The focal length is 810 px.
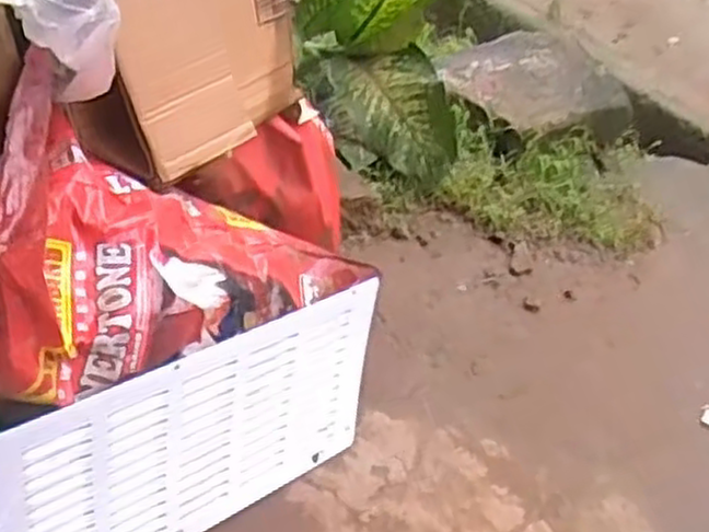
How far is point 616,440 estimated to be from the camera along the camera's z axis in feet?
3.97

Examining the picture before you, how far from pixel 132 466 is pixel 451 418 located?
21.83 inches

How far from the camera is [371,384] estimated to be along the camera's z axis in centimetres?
120.8

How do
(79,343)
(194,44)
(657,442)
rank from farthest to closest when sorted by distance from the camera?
(657,442) > (194,44) > (79,343)

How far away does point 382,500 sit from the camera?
104.1 cm

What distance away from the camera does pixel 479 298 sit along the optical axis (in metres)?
1.47

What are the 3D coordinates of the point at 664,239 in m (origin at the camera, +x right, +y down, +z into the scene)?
(0.586, -0.046, 1.682)

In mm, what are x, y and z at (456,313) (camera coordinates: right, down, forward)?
(168, 83, 1417)

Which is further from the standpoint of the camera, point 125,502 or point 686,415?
point 686,415

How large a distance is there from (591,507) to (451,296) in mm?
469

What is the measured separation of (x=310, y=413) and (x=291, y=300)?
0.14 metres

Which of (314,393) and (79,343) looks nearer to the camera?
(79,343)

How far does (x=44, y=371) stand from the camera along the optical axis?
2.402 feet

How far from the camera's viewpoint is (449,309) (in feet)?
4.67

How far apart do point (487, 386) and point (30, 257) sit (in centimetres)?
79.6

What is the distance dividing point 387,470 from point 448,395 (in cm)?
19.6

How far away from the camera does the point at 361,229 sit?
5.095 ft

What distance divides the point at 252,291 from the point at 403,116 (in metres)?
0.83

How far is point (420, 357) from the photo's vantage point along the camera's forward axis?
129.5cm

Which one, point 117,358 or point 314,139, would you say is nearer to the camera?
point 117,358

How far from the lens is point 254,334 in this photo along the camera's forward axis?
87.5cm

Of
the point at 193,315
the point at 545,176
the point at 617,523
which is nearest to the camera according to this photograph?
the point at 193,315

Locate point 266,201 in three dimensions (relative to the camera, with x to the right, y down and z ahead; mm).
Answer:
(-132, -93, 1197)
